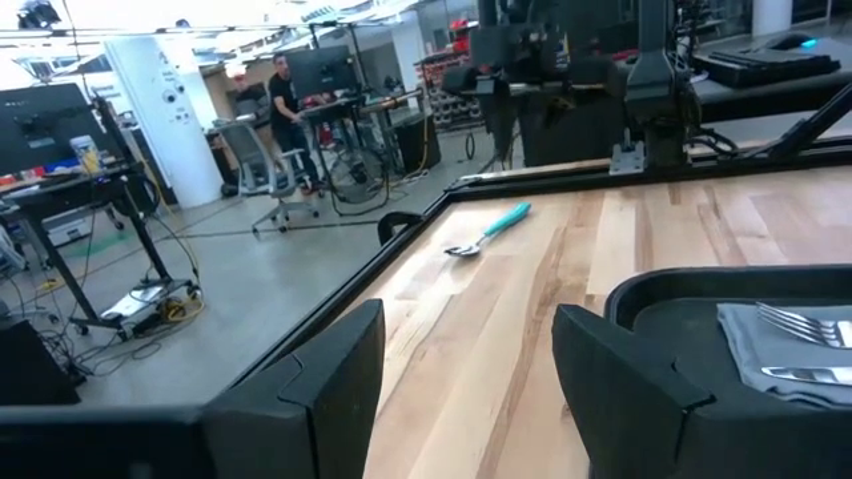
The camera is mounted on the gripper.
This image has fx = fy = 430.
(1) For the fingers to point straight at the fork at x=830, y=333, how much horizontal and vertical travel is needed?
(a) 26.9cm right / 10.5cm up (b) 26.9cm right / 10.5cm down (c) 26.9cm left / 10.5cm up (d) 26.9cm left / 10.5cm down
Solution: (b)
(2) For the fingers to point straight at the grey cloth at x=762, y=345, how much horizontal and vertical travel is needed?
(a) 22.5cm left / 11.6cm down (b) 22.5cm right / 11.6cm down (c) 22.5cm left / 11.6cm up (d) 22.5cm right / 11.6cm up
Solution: (b)
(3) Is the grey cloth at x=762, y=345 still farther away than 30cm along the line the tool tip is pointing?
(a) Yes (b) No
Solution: (b)
